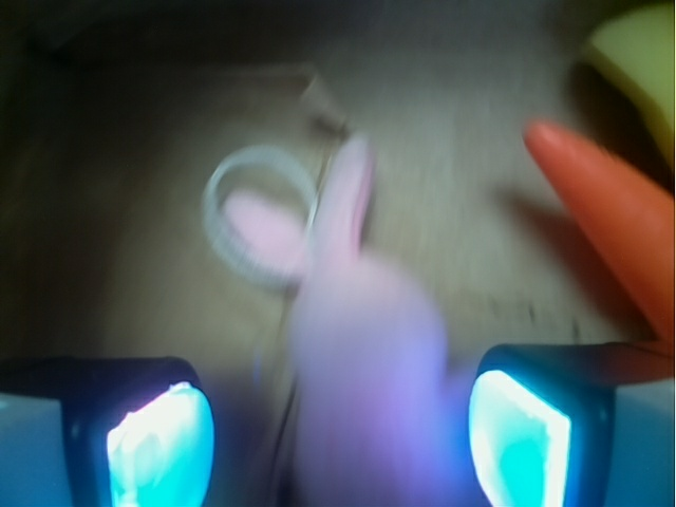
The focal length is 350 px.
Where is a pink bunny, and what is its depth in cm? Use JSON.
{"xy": [376, 444], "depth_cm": 6.4}
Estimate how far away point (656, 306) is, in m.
0.074
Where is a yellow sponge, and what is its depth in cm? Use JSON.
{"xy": [630, 48], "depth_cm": 7.2}
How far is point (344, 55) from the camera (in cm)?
10.3
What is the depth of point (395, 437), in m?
0.064
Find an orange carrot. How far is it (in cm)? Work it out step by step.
Pixel: (623, 211)
Edges: (589, 240), (661, 188)
Span in pixels = sqrt((661 - 589)**2 + (240 - 188)**2) = 89 px
Physical span ~ 1.9 cm
Depth = focal length * physical span / span in pixels = 350 * 1.9 / 89 = 7.5 cm
